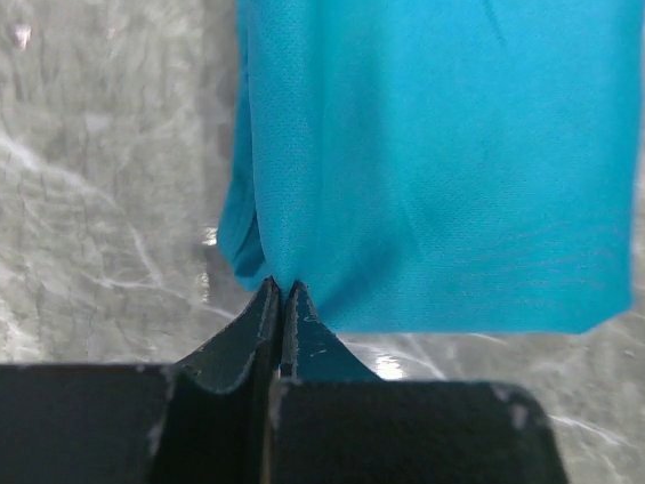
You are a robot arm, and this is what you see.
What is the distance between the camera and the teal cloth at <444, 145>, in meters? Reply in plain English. The distance from the camera to the teal cloth at <444, 145> is 0.199 m.
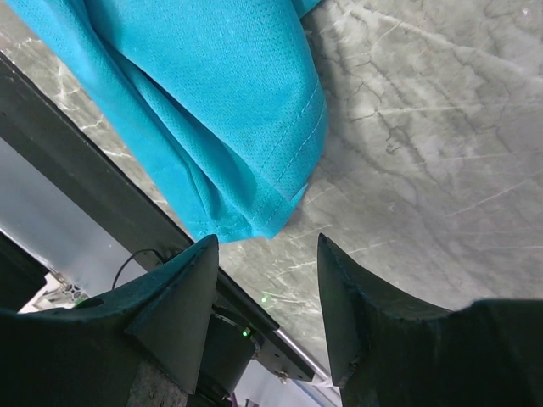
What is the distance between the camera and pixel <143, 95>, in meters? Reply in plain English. The distance from the camera to pixel <143, 95> is 0.162 m.
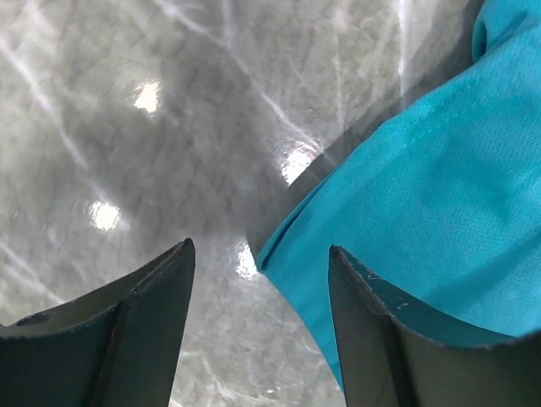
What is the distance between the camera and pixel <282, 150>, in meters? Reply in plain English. The distance from the camera to pixel <282, 150> is 0.162 m.
